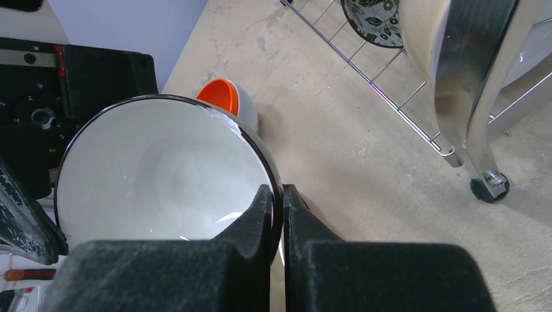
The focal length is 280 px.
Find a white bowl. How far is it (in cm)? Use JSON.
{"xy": [167, 166], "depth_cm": 15.6}
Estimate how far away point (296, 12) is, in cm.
40.4
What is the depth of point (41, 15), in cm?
18.1
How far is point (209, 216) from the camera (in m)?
0.160
